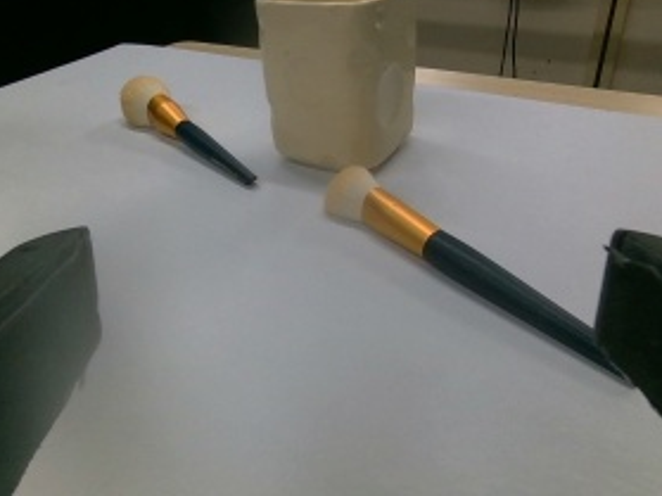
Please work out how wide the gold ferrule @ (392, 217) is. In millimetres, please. Looks like 20 mm.
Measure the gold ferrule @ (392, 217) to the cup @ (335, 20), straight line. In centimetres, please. Looks like 11.1 cm.
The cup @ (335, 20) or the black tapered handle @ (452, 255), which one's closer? the black tapered handle
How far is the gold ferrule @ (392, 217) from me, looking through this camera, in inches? Its depth is about 10.5 in.
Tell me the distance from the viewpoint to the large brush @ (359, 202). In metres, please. Roughly 0.282 m.
